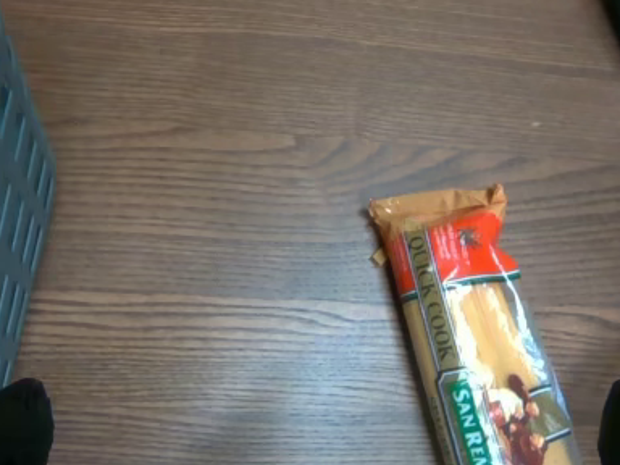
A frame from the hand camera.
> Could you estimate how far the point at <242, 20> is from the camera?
0.416 metres
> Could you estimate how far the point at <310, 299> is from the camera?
0.357 metres
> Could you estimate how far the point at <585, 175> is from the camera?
0.421 metres
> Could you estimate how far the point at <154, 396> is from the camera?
0.325 metres
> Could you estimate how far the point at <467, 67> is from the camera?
0.435 metres
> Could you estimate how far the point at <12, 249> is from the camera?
0.275 metres
